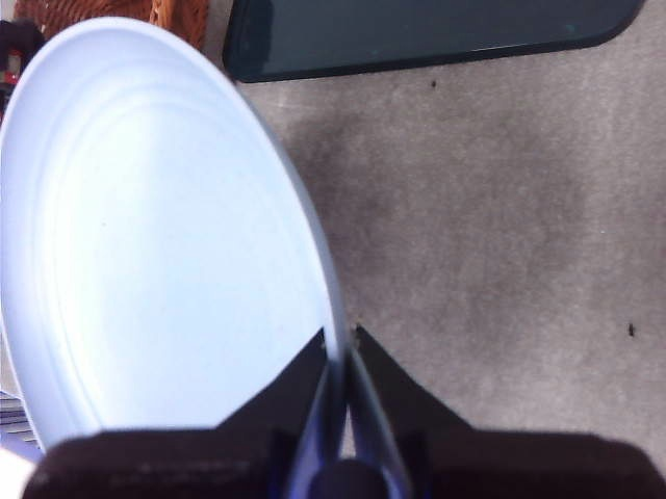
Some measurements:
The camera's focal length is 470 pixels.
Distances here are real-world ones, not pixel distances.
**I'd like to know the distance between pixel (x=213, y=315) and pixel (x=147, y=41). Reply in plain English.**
The distance from pixel (x=213, y=315) to pixel (x=147, y=41) is 10 centimeters.

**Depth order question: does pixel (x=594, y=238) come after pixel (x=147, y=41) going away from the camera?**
yes

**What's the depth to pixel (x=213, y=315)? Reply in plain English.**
Pixel (x=213, y=315) sits 18 centimeters from the camera.

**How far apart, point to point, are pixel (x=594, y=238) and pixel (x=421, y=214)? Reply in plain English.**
Pixel (x=594, y=238) and pixel (x=421, y=214) are 9 centimeters apart.

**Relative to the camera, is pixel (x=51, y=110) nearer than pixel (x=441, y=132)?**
yes

